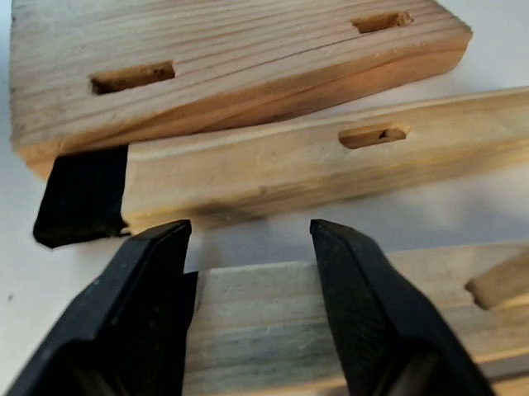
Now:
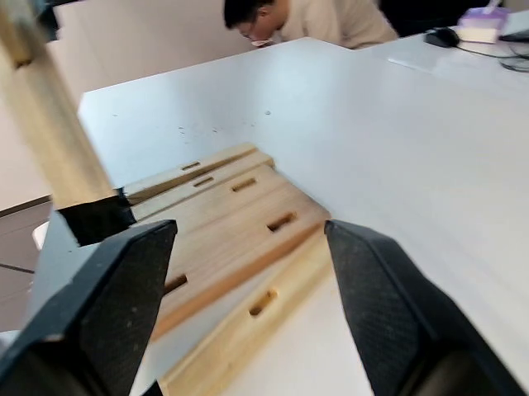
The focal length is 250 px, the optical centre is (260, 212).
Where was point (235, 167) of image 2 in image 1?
out of view
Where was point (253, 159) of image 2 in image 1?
out of view
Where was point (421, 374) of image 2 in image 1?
on the gripper
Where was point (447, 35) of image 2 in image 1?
out of view
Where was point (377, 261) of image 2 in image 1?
on the gripper
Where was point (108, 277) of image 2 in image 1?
on the gripper
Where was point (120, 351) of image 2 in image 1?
on the gripper
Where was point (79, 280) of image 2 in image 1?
on the gripper
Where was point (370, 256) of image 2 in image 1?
on the gripper
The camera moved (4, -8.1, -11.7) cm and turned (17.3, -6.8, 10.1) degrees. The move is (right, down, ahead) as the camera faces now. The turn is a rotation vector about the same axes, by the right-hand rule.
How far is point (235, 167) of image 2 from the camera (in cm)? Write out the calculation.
Same point in image 1: out of view, so can't triangulate
Depth ~ 35.9 cm
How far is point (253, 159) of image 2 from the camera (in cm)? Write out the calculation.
Same point in image 1: out of view, so can't triangulate
Depth ~ 36.6 cm
